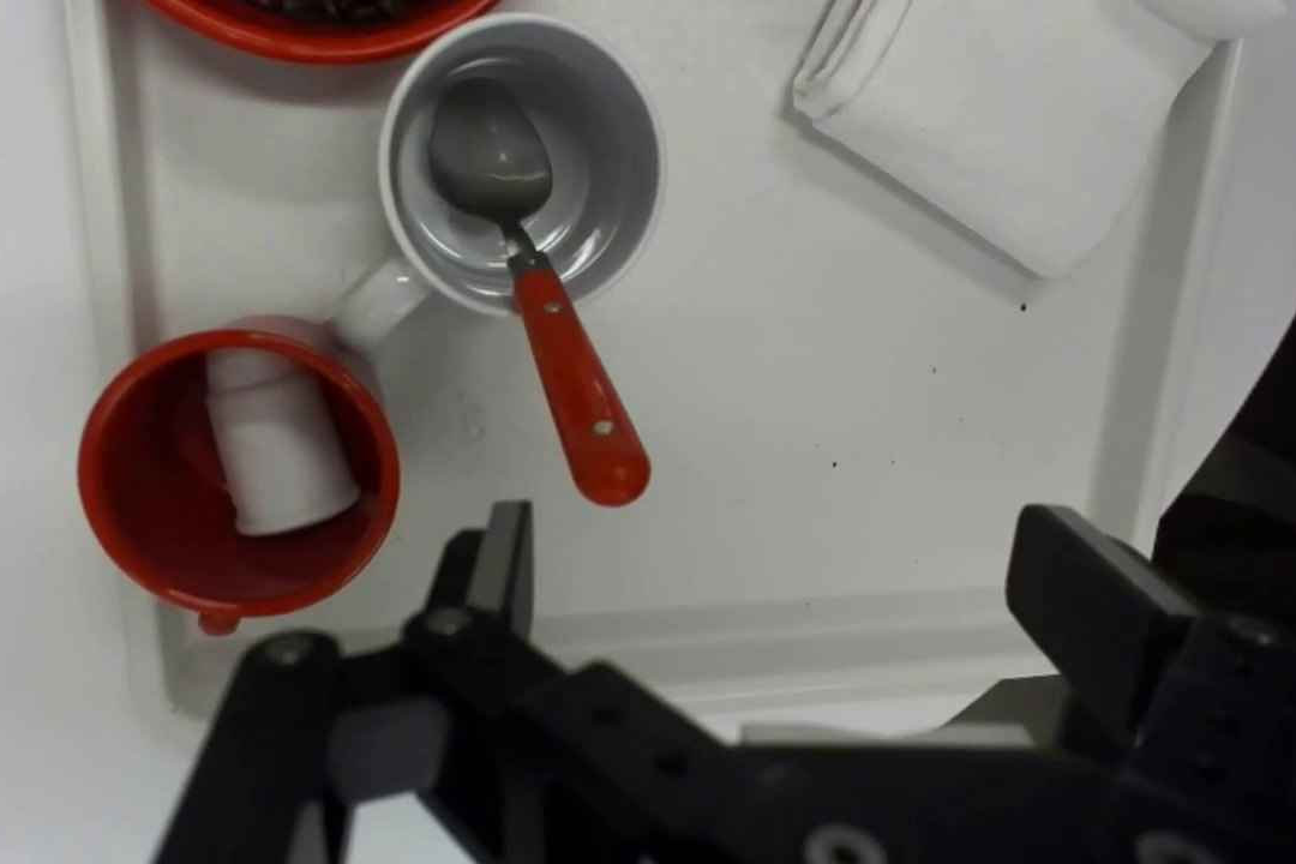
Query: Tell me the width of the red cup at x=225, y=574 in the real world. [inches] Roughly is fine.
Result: 4
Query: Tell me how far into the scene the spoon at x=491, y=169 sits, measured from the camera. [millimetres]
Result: 311
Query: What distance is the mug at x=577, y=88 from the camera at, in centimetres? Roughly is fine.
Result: 27
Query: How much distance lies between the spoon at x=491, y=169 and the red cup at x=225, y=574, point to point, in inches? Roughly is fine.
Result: 7
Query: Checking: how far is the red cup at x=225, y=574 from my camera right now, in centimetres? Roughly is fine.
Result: 29
